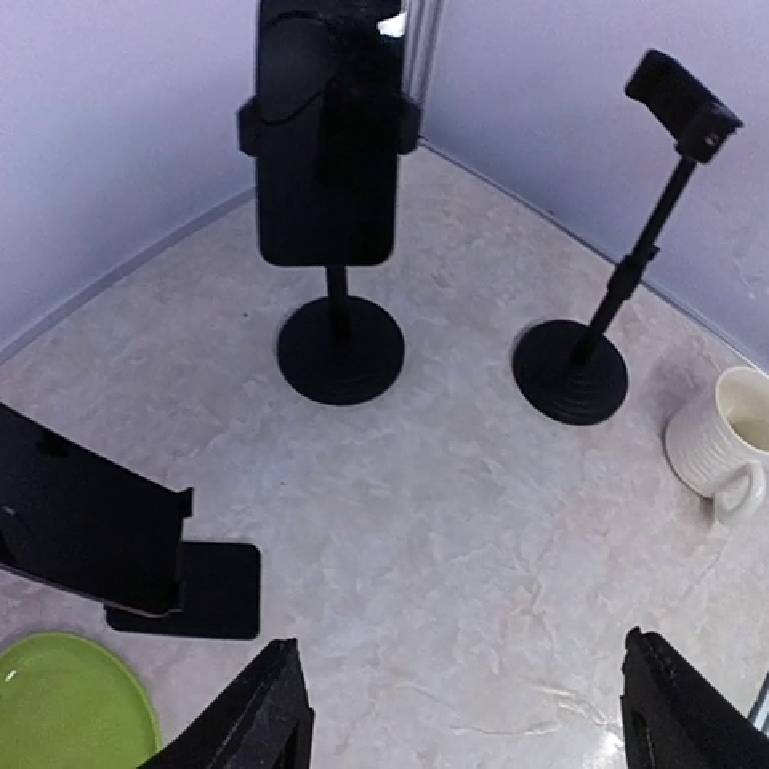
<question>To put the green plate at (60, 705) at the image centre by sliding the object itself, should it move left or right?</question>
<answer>right</answer>
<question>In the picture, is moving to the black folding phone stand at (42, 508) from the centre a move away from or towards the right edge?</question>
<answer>away from</answer>
